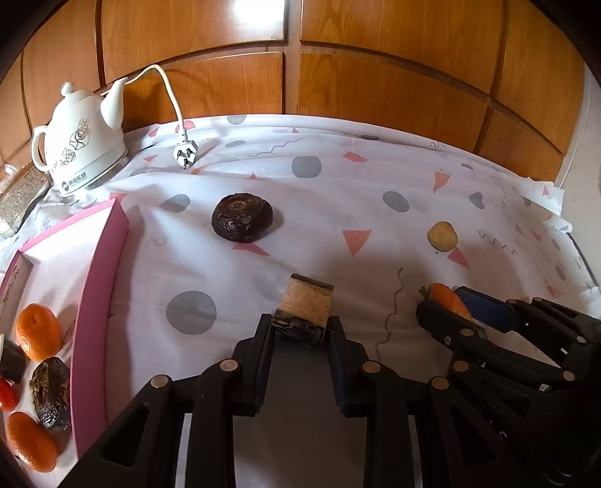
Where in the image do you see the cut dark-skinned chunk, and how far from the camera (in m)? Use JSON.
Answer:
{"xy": [304, 314], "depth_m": 0.106}

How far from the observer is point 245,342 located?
9.7 centimetres

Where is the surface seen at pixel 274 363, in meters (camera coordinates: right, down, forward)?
(-0.012, 0.051, 0.109)

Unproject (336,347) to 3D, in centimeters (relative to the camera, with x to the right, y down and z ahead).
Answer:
(1.6, 3.6, 9.2)

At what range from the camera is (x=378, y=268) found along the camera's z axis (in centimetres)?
15.9

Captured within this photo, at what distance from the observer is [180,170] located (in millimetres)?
242

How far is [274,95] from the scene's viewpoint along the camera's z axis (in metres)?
0.304

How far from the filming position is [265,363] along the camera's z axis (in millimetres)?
87

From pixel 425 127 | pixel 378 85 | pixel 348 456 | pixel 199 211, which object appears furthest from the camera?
pixel 425 127

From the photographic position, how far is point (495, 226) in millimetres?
213

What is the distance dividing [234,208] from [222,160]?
0.465ft

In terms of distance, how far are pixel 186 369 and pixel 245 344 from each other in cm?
3.9

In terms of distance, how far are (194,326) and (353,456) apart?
10.8 centimetres

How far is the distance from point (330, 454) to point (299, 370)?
0.047 meters

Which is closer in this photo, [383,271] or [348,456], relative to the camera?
[348,456]

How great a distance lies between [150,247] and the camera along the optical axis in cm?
15.2

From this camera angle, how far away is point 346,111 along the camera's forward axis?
1.051 feet

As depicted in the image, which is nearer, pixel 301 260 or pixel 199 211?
pixel 301 260
